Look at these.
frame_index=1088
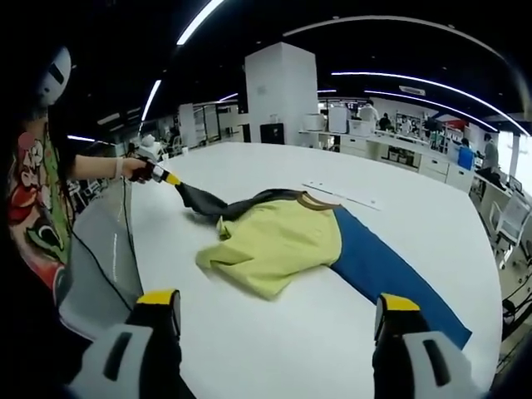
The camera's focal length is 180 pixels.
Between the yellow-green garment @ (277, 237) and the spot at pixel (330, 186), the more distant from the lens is the spot at pixel (330, 186).
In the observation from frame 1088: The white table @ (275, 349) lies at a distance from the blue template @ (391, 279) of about 222 mm.
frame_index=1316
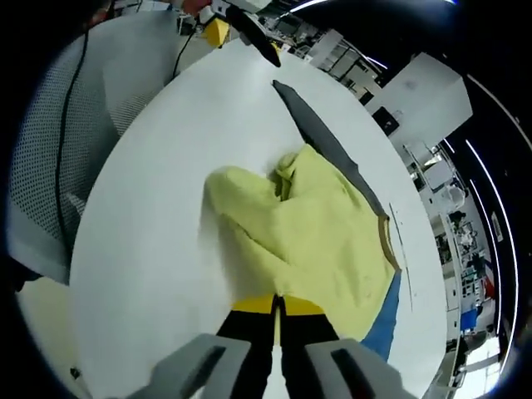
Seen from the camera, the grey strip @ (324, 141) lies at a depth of 348 mm.
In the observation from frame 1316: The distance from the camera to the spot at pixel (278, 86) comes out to 403 mm.
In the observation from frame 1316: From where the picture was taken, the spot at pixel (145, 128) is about 157 mm away.
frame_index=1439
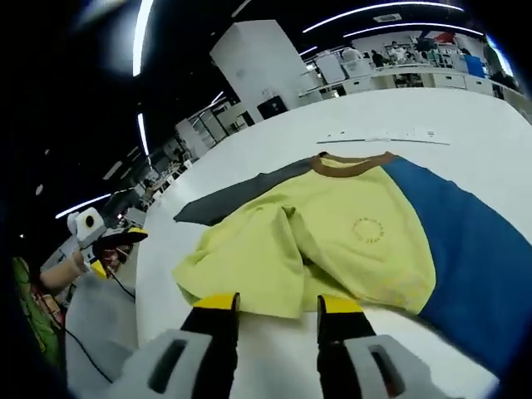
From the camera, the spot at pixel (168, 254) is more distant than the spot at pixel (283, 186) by 54 mm.
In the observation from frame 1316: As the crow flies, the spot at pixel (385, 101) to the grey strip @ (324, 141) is 2879 mm.
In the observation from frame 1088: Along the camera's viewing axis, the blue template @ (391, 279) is 242 mm out.
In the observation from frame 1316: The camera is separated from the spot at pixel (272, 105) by 329 mm.
